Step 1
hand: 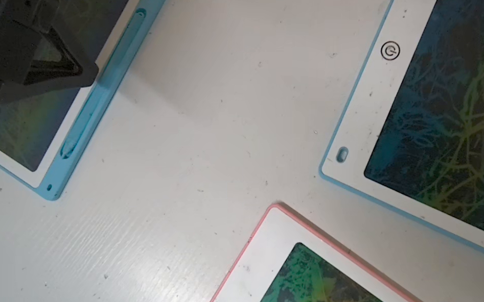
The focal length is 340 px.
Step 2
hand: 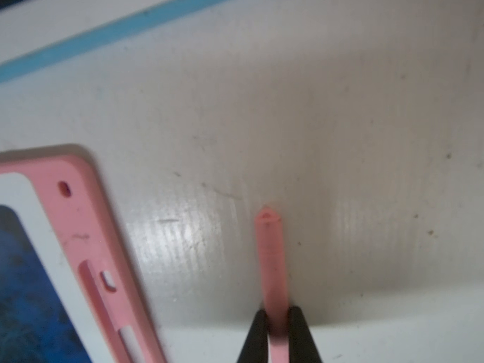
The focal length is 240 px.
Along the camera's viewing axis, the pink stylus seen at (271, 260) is 8.3 cm out.
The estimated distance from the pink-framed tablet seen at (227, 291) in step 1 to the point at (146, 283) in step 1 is 6.0 cm.
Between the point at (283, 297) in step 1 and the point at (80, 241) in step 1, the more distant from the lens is the point at (80, 241) in step 1.
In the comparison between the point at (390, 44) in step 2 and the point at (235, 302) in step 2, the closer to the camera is the point at (390, 44) in step 2.
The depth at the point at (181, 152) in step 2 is 7.7 cm.
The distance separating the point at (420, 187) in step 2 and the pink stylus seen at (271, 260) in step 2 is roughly 5.6 cm.
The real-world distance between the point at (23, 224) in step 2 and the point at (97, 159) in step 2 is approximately 3.4 cm.
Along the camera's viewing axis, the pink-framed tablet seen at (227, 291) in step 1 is 22.5 cm out.
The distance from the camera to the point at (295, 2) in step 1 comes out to 26.7 cm.
